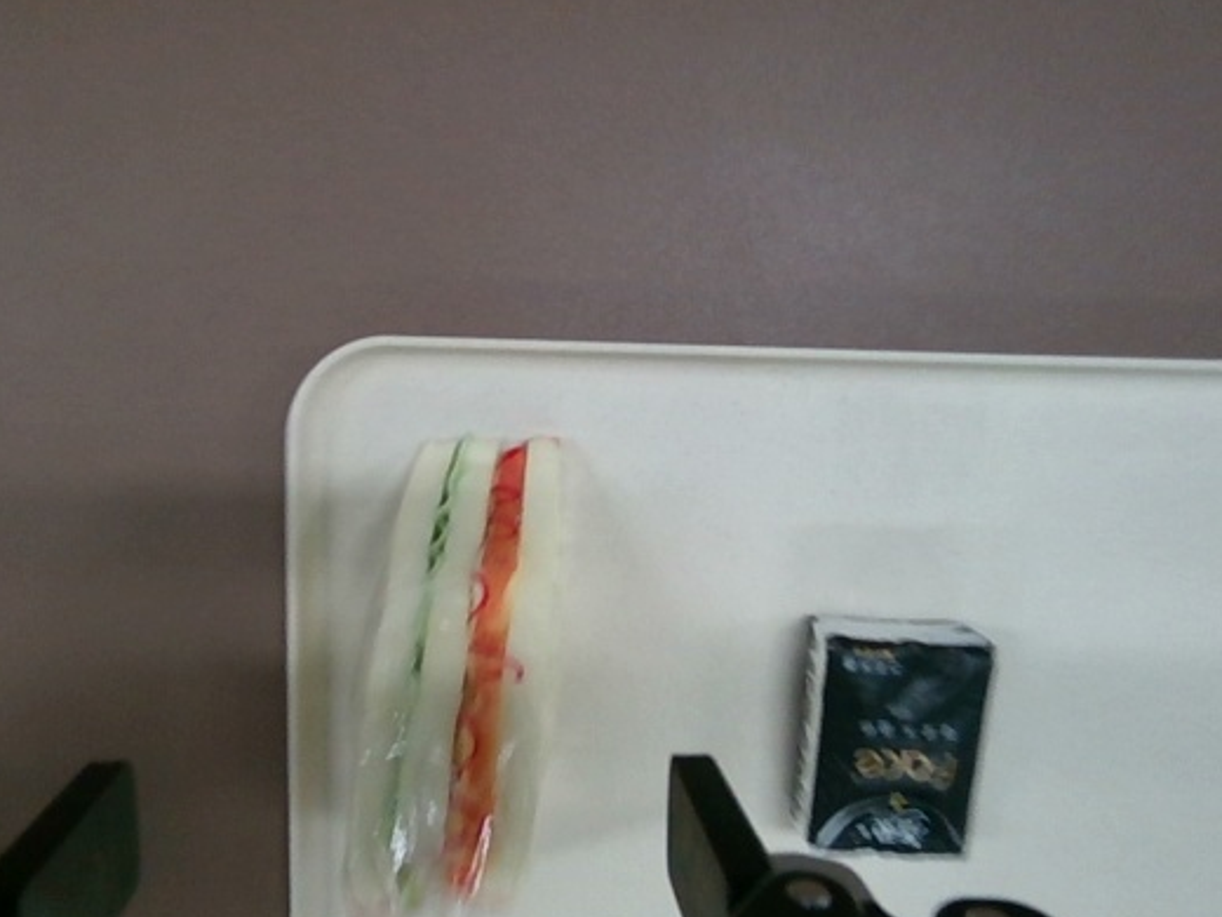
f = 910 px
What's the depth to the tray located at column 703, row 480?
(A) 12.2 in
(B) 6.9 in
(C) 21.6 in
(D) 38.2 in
(A)
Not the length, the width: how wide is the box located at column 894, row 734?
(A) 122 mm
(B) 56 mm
(B)
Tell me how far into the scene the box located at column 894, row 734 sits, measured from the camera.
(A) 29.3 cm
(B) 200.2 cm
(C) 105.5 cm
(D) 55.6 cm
(A)
